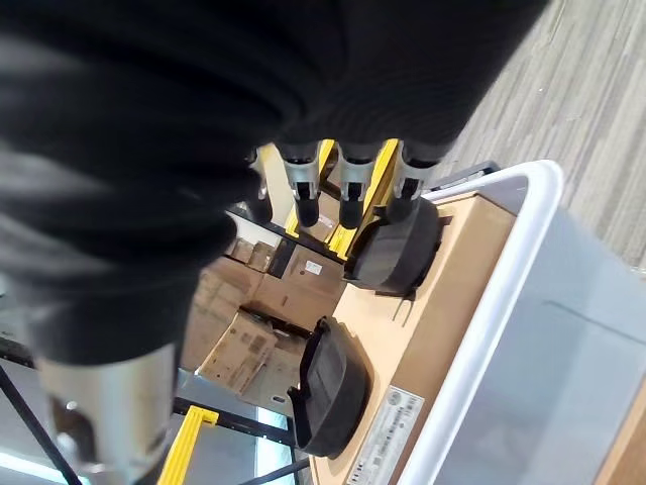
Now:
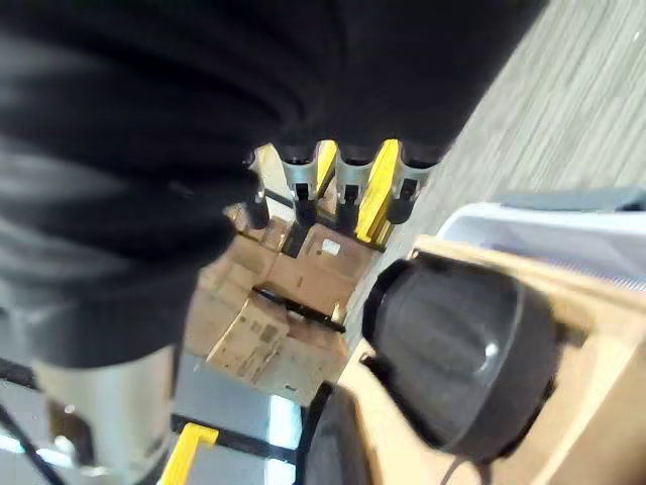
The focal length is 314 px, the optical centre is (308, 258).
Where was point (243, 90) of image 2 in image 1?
on the gripper
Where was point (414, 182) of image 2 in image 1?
on the gripper
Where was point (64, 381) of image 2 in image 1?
on the gripper
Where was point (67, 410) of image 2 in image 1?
on the gripper
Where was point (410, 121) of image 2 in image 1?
on the gripper
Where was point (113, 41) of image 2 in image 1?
on the gripper
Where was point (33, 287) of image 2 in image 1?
on the gripper
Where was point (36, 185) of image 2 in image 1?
on the gripper
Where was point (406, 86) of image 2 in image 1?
on the gripper
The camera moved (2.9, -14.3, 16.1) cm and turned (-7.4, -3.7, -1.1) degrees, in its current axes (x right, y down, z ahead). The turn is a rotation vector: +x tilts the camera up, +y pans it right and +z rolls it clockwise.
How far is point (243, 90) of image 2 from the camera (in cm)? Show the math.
Same point in image 1: it moves with the camera, so can't triangulate
Depth ~ 6.3 cm
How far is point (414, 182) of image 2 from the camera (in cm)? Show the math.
Same point in image 1: it moves with the camera, so can't triangulate
Depth ~ 14.5 cm
